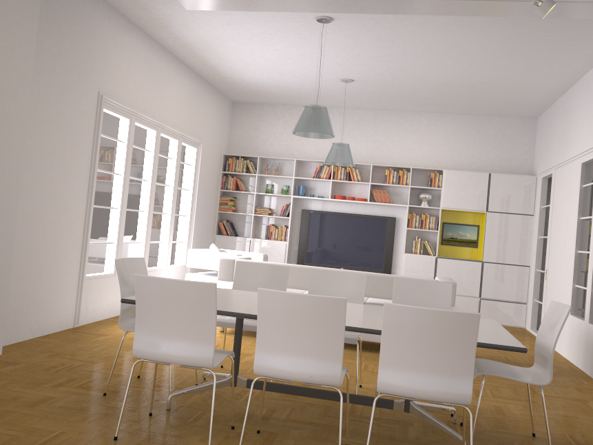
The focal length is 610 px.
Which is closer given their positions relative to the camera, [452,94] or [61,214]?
[61,214]

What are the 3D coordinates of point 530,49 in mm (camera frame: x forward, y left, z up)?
(6827, -2622, 1940)

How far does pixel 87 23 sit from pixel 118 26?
2.14ft

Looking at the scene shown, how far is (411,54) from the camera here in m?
7.42

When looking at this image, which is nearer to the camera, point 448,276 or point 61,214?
point 61,214

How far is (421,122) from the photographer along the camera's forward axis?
10716mm

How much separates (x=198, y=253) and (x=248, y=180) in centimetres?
299

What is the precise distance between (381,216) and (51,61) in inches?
253

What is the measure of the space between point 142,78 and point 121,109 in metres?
0.66

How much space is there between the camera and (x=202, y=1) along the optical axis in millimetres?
5718

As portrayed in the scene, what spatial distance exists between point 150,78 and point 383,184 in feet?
14.7

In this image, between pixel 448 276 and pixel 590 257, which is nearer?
pixel 590 257

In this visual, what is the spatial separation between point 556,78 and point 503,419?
16.6 ft

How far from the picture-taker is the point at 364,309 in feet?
14.5

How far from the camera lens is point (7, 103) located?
4.77m

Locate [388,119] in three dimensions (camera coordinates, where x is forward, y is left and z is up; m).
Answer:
(10.82, -1.64, 1.83)

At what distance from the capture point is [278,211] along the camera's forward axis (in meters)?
11.0

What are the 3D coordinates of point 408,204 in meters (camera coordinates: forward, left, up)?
(10.35, -1.90, 0.31)

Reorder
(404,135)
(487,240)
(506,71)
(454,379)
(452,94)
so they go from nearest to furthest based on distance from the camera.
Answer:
(454,379) < (506,71) < (452,94) < (487,240) < (404,135)

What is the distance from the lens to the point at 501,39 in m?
6.60

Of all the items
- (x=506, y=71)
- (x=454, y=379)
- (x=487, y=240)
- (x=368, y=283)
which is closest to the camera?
(x=454, y=379)

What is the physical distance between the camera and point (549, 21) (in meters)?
5.94

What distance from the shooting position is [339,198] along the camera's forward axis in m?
10.6
